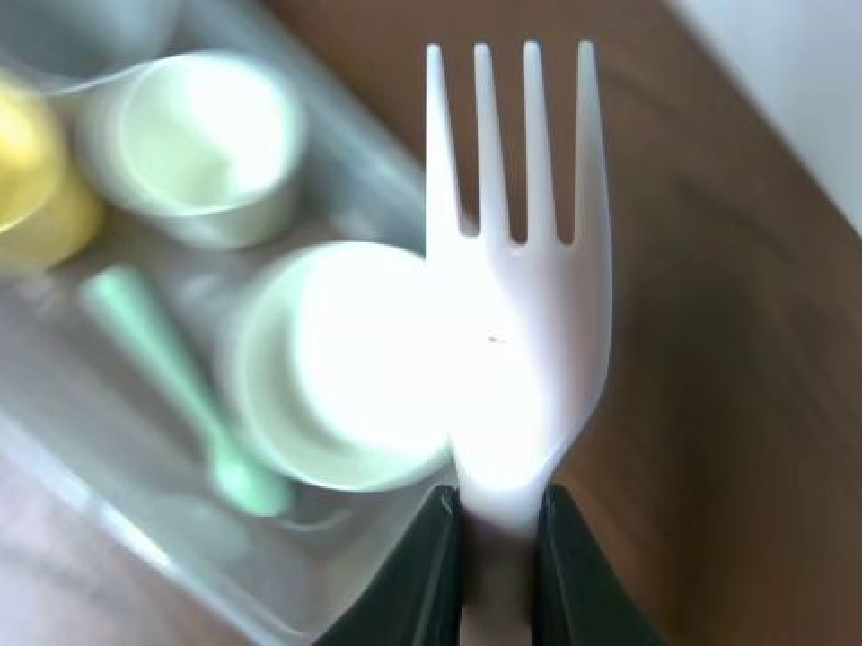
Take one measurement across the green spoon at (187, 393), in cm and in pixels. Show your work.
Actual span ≈ 16.1 cm
Edge pixels: (100, 273), (275, 514)
Span in the image = √((275 - 100)² + (514 - 273)²) = 298 px
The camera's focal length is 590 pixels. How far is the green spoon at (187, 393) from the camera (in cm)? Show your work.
Depth = focal length · actual span / span in the image = 590 · 16.1 / 298 = 31.9 cm
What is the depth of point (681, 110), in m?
0.428
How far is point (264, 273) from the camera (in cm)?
33.5
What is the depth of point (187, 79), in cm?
25.4
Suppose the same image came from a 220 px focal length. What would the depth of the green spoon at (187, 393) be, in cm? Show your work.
Depth = focal length · actual span / span in the image = 220 · 16.1 / 298 = 11.9 cm
